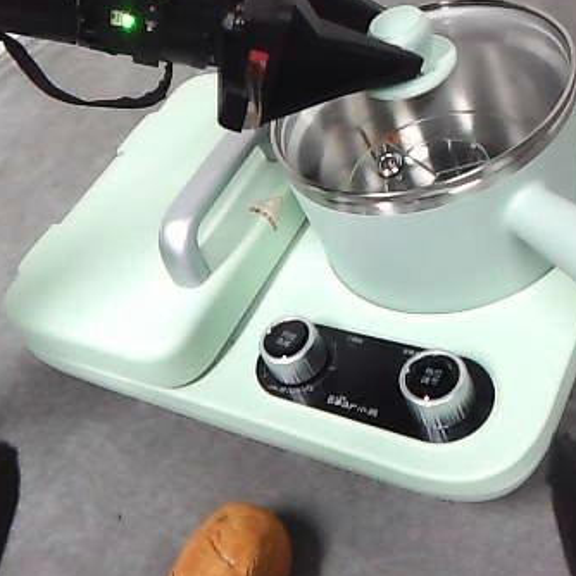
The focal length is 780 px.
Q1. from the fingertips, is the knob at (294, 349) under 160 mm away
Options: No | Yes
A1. No

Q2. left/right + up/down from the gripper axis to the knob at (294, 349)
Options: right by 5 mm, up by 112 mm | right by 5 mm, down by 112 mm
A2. right by 5 mm, down by 112 mm

